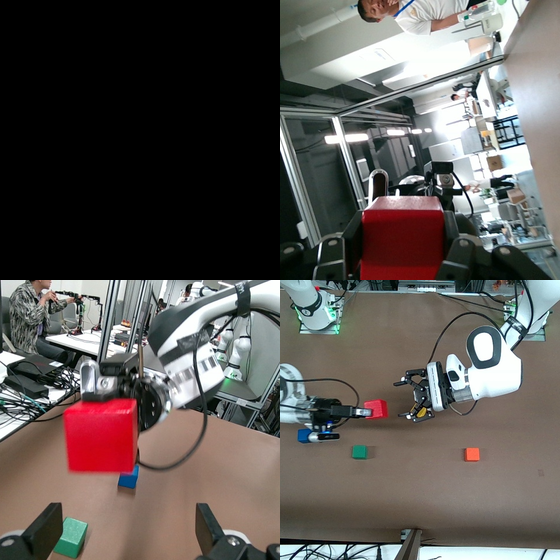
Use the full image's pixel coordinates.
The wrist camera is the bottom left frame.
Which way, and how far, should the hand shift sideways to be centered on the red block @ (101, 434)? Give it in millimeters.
36 left
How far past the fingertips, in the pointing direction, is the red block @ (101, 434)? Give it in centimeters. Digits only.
8.7
